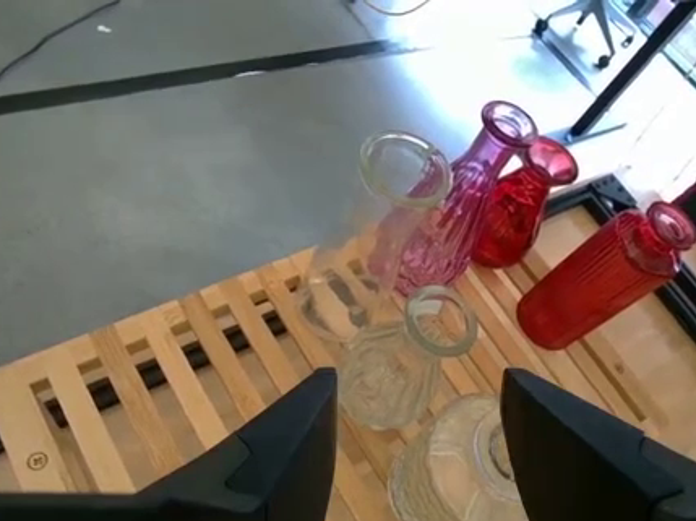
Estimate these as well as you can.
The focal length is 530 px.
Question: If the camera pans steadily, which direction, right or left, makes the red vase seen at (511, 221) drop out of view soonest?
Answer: Left.

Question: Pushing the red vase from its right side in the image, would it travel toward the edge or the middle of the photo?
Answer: The middle.

